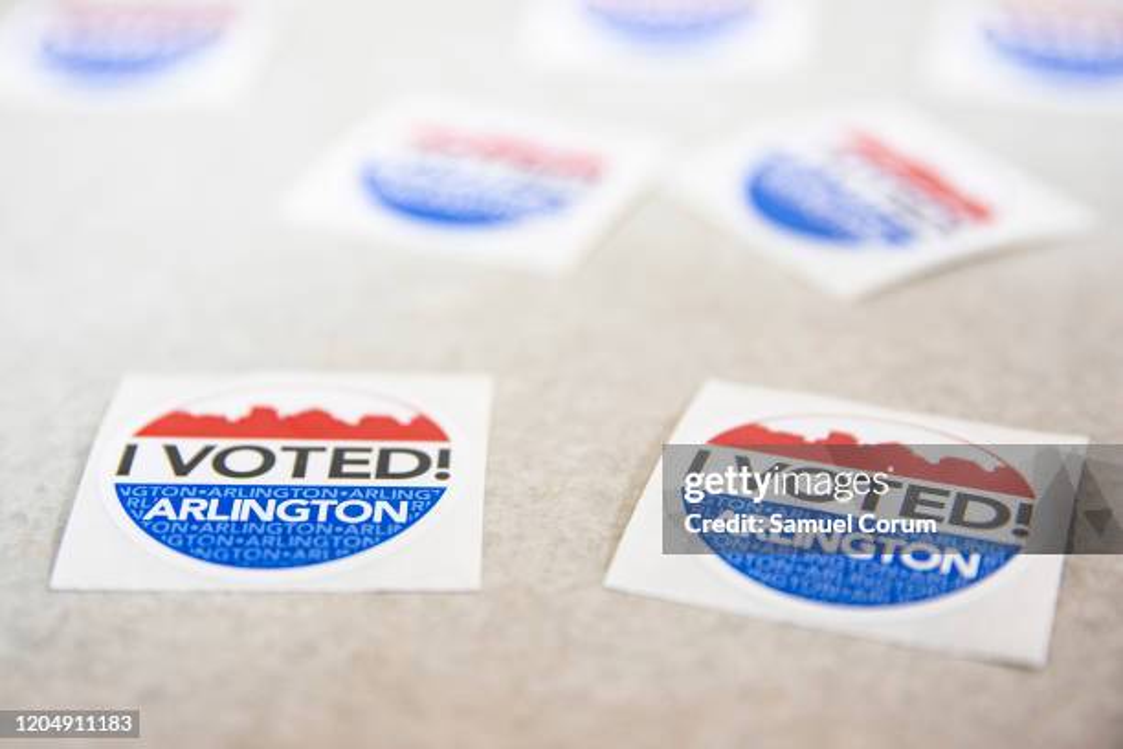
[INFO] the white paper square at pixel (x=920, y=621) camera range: 9.5 inches
